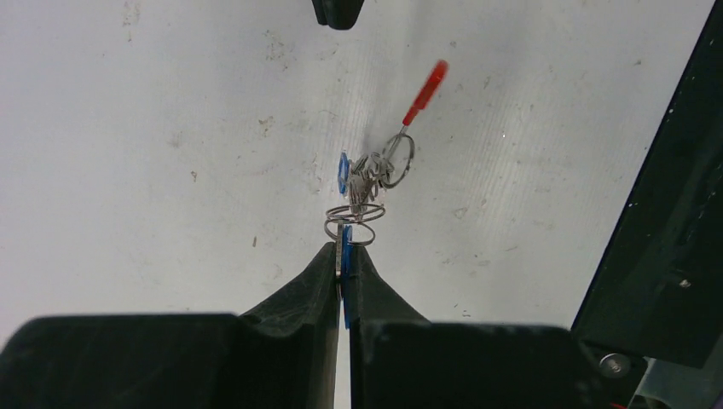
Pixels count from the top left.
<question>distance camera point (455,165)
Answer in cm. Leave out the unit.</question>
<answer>35</answer>
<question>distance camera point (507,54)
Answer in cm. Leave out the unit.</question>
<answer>32</answer>
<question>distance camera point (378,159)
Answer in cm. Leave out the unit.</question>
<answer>35</answer>
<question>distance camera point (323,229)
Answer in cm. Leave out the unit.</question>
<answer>38</answer>
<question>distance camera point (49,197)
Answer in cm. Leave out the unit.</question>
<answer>41</answer>
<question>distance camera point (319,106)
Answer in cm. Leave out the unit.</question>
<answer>35</answer>
